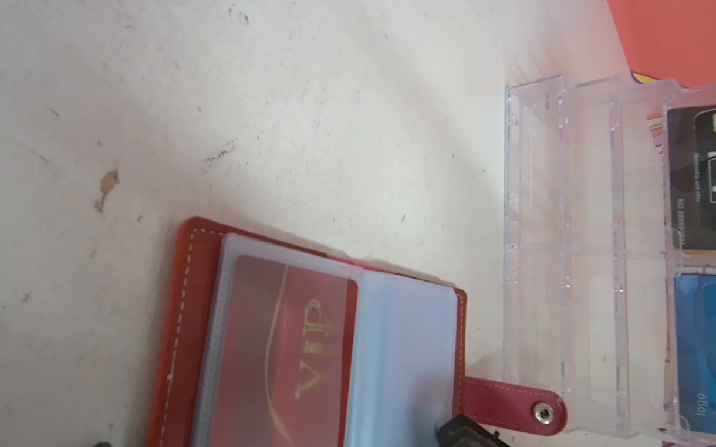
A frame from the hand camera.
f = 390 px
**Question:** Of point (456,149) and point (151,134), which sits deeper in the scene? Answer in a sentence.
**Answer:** Depth comparison of point (456,149) and point (151,134): the farther is point (456,149).

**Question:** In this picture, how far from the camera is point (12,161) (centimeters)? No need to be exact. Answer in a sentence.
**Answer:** The distance between the lens and point (12,161) is 8 cm.

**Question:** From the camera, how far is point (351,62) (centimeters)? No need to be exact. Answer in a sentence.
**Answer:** From the lens, point (351,62) is about 17 cm away.

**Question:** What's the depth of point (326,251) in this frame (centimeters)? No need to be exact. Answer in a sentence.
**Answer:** Relative to the camera, point (326,251) sits at a depth of 15 cm.

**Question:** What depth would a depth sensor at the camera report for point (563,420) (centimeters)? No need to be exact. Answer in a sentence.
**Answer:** The distance between the lens and point (563,420) is 19 cm.

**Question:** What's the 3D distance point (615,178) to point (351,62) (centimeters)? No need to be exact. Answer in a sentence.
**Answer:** Measured in 3D, the distance from point (615,178) to point (351,62) is 21 cm.

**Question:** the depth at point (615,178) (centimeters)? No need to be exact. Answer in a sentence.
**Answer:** Judging by eye, point (615,178) is 29 cm from the camera.

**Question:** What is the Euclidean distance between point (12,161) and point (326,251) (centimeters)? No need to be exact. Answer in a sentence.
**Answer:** The segment joining point (12,161) and point (326,251) has a length of 10 cm.

